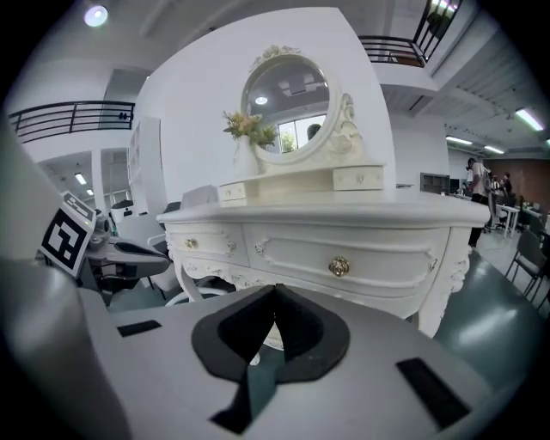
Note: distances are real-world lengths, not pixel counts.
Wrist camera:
(1) For the log: distance between the spot at pixel [295, 214] and the spot at pixel [323, 226]?
Solution: ~46 mm
(2) depth of the spot at pixel [321, 128] relative to the spot at pixel [292, 250], how much more
Solution: ~223 mm
(3) Can you measure the spot at pixel [276, 205] to the spot at pixel [292, 250]?
Solution: ~85 mm
(4) What's the distance to the spot at pixel [323, 226] from the camera position?
Solution: ~186 mm
(5) Distance of the spot at pixel [295, 214] from the lens?
Solution: ~192 mm
